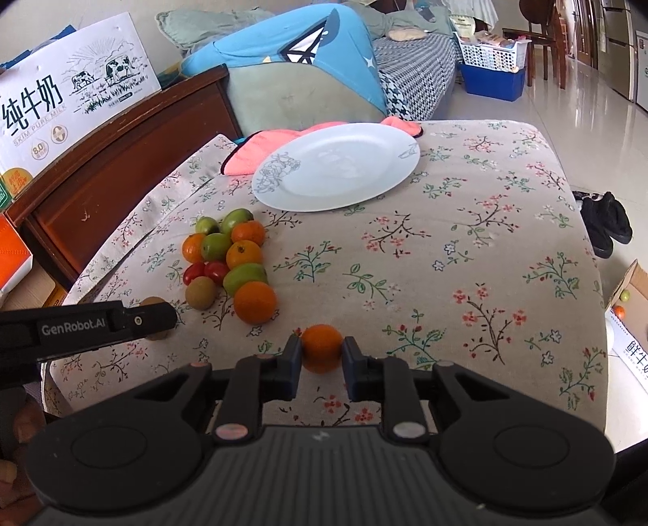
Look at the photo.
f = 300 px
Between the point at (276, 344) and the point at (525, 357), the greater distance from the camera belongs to the point at (276, 344).
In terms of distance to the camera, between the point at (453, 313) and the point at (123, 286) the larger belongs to the point at (123, 286).
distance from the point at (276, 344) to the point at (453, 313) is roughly 12 cm
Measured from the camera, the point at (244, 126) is 60 cm away.
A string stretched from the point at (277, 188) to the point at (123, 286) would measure 23 cm.
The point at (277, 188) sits 34 cm from the camera.
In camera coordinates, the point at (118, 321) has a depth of 11 cm.
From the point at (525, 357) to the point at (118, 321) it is 22 cm.
